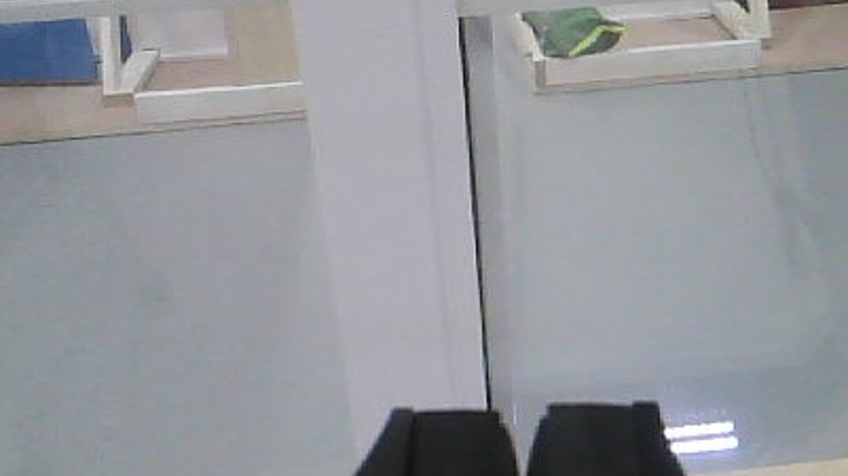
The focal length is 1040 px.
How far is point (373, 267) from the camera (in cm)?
53.9
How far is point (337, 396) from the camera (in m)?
0.598
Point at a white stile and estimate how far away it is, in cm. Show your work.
Pixel: (377, 92)
Edges: (305, 102), (463, 83)
Size in pixels = √((463 − 305)² + (102 − 83)²) = 159 px
Real size ≈ 7.5 cm
Depth = focal length × real size ÷ size in pixels = 1040 × 7.5 ÷ 159 = 49.1 cm
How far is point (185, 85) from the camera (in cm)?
50.7
